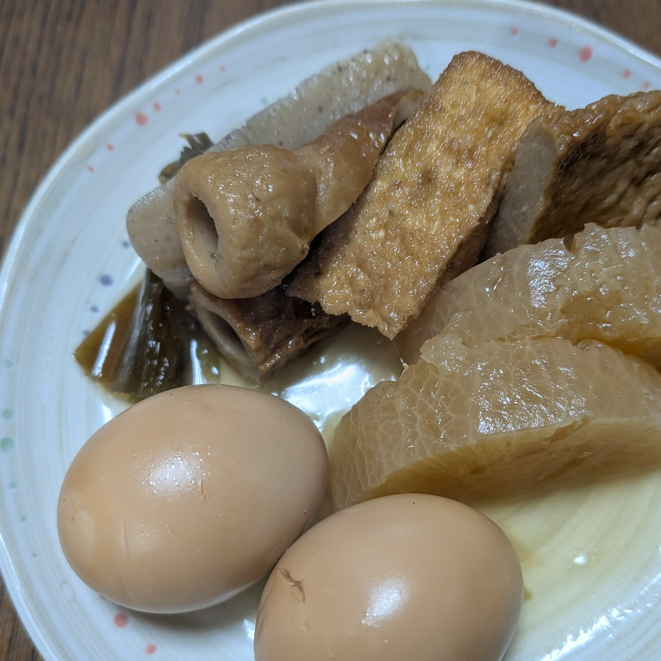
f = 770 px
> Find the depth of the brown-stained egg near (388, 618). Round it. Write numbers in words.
Five inches
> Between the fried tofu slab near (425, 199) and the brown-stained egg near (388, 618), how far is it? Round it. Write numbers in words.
Four inches
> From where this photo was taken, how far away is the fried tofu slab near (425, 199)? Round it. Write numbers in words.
Seven inches
